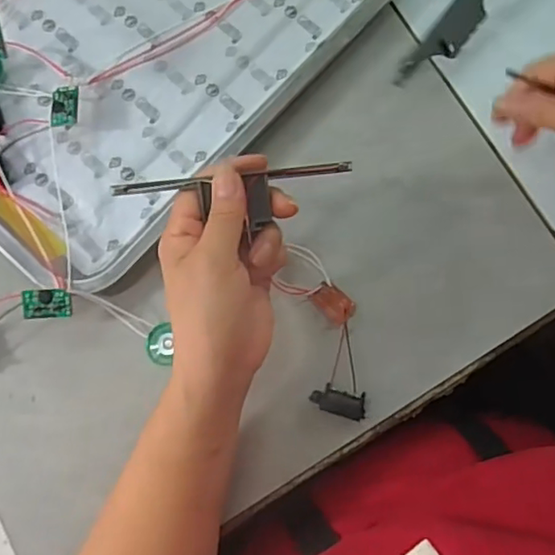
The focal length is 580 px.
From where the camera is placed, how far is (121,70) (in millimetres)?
433

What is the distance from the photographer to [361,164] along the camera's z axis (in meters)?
0.401

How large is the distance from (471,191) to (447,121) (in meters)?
0.053

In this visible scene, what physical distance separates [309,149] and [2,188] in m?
0.210

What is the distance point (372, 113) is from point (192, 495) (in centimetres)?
26.5

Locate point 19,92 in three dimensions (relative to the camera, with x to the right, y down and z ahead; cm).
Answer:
(-18.4, -13.4, 43.5)

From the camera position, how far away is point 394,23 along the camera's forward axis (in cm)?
41.8

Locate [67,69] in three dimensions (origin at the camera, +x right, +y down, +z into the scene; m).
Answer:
(-0.152, -0.152, 0.435)

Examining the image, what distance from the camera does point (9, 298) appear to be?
41.3 centimetres

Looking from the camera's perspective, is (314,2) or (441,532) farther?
(314,2)

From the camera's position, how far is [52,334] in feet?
1.348

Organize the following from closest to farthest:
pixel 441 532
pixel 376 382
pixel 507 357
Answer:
pixel 441 532
pixel 376 382
pixel 507 357

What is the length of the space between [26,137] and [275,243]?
0.210 m

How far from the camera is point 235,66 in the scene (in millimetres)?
427

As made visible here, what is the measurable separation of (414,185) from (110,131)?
0.724ft

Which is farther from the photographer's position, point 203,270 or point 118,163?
point 118,163

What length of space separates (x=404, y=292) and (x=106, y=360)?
20.0 centimetres

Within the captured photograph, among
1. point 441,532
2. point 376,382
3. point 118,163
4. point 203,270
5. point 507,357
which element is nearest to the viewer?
point 441,532

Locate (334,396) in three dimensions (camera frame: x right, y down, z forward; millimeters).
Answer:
(36, 74, 372)

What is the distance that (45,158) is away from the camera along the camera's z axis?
1.406ft

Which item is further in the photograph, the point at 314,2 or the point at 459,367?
the point at 314,2

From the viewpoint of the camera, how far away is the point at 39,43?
1.445ft

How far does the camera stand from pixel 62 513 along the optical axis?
390 millimetres
